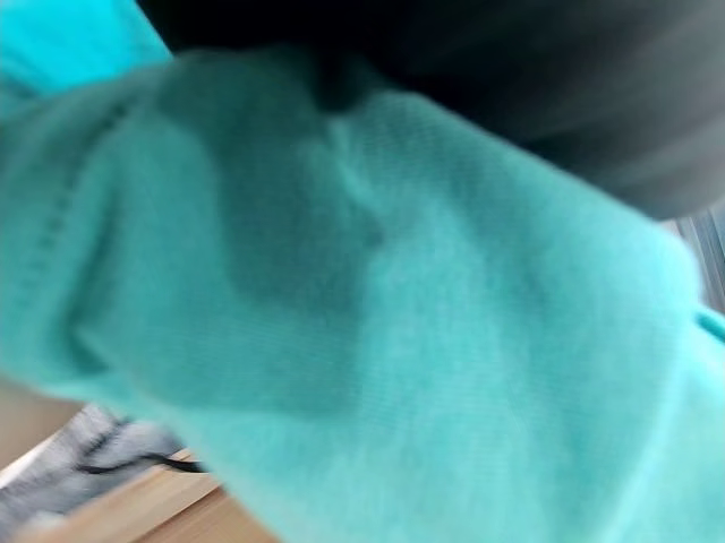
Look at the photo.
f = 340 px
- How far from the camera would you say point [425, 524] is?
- Point [425, 524] sits 2.1 inches from the camera.
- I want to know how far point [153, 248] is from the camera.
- The scene depth at point [153, 248] is 2.2 inches.
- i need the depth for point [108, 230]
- Measured from the camera, point [108, 230] is 2.2 inches away.
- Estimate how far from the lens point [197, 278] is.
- The distance between the camera and point [197, 278] comes out to 2.2 inches.
